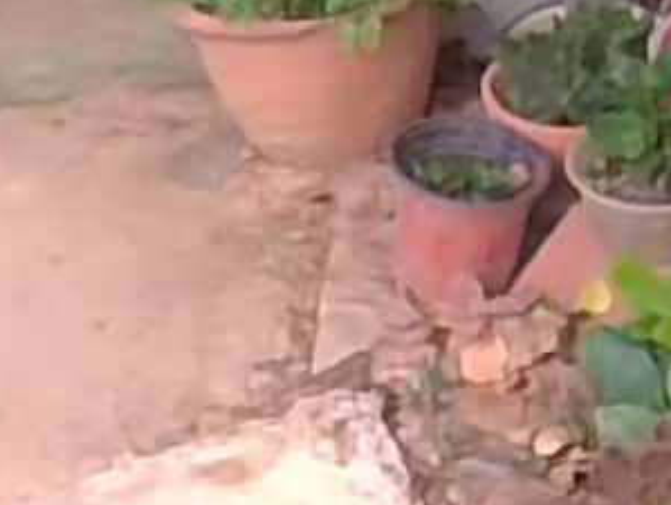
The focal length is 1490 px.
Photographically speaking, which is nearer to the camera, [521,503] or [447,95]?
[521,503]

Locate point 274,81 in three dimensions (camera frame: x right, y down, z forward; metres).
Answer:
(-0.071, -0.201, 1.766)

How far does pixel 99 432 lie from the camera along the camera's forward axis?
1.415 metres

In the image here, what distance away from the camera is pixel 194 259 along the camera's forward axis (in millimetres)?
1648

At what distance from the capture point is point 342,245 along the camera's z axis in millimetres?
1642

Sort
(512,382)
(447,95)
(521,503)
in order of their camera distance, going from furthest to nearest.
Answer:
(447,95), (512,382), (521,503)

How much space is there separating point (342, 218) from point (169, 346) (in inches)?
10.68

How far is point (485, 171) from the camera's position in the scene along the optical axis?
1519 millimetres

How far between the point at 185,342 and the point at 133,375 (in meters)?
0.070

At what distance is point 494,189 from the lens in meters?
1.511

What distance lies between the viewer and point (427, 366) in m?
1.453

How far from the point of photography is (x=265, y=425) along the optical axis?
1.396 meters

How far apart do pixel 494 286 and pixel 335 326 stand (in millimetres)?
167

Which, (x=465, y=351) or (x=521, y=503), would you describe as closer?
(x=521, y=503)

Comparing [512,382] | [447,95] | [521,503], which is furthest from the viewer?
[447,95]

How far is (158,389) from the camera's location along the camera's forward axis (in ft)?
4.816

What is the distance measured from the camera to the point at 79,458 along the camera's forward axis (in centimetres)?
138.7

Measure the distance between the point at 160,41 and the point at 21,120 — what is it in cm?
30.6

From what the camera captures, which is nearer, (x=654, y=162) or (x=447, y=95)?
(x=654, y=162)

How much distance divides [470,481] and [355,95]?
0.576m

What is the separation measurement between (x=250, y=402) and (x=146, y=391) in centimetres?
10.2

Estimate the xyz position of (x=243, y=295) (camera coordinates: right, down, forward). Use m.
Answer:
(-0.096, 0.045, 1.593)

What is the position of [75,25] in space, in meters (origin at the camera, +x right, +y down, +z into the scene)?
(-0.395, -0.346, 2.315)
